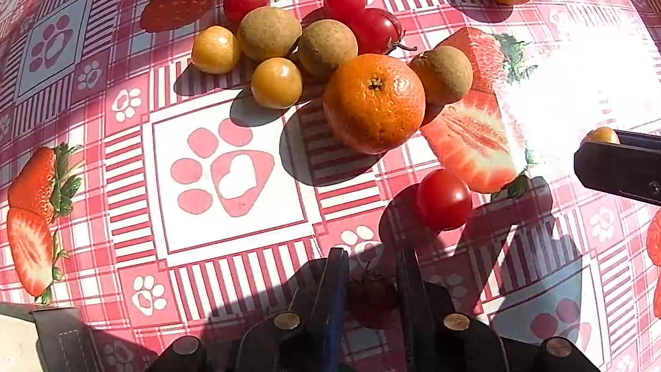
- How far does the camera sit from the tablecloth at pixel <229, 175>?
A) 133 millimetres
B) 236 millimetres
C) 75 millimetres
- A)
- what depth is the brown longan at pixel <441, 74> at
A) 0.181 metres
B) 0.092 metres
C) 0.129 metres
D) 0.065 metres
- C)
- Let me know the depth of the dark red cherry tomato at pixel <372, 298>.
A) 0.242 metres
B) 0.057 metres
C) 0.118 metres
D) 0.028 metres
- C)
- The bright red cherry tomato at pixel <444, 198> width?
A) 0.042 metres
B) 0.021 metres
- B)
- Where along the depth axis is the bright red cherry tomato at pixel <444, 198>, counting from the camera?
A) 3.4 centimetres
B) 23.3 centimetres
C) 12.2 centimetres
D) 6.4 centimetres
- C)
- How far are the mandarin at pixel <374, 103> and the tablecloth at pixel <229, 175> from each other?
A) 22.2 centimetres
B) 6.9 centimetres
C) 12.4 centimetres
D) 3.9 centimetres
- B)
